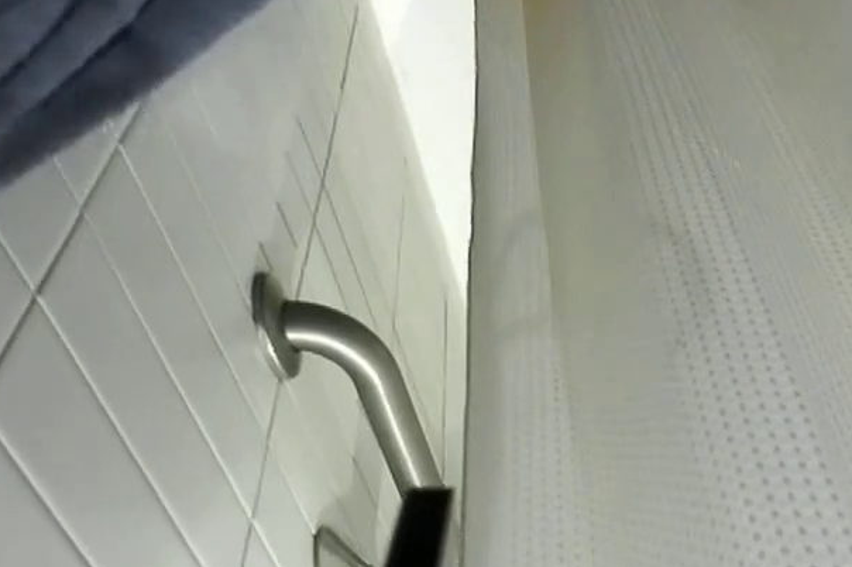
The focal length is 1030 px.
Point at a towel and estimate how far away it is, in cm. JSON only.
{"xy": [0, 19], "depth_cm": 29.5}
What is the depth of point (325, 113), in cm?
106.8
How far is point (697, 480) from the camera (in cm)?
45.1
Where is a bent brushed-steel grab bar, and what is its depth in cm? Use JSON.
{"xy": [301, 326], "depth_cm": 77.2}
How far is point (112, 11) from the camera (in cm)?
34.5
